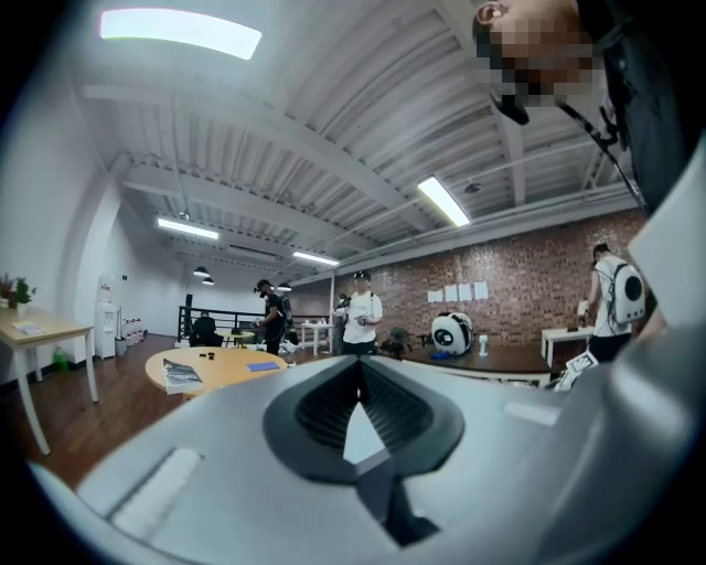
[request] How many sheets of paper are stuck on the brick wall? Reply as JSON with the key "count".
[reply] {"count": 4}
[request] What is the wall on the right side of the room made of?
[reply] Reddish-brown brick
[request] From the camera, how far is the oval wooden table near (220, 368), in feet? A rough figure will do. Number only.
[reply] 3
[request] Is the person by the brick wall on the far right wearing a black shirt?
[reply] No, that person is wearing a white top.
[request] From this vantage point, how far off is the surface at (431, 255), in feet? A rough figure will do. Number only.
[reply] 10
